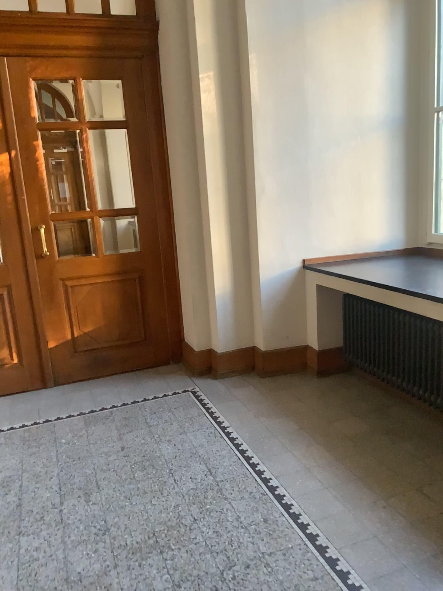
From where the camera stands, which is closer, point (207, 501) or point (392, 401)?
point (207, 501)

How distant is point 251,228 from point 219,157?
61 centimetres

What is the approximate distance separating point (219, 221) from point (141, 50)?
1.51m

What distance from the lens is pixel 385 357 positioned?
11.3ft

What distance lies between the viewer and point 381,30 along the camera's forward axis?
3.77 metres

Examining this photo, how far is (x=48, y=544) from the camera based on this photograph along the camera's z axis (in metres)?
2.25

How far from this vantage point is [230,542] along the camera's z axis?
219cm

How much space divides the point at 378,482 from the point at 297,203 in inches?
85.3

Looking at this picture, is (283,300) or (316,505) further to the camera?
(283,300)

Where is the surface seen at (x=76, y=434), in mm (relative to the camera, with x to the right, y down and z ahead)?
(-961, 965, 3279)

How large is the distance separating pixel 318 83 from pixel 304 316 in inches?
71.8

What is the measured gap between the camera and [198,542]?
2203 millimetres

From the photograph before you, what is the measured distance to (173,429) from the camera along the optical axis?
129 inches

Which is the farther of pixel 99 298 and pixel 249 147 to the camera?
pixel 99 298

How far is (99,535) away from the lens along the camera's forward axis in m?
2.29

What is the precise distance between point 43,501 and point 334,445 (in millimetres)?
1652

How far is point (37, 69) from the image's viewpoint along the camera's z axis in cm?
373

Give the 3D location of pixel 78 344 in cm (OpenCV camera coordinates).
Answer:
(-122, 47, 423)

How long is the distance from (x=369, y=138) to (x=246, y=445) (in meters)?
2.56

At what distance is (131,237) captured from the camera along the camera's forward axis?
4.25m

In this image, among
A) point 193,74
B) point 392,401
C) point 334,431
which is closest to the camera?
point 334,431

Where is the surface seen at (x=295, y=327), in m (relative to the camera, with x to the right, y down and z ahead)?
(0.63, 0.33, 4.13)

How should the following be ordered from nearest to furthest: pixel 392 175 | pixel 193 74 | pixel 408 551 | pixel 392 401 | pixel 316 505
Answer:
pixel 408 551 → pixel 316 505 → pixel 392 401 → pixel 193 74 → pixel 392 175
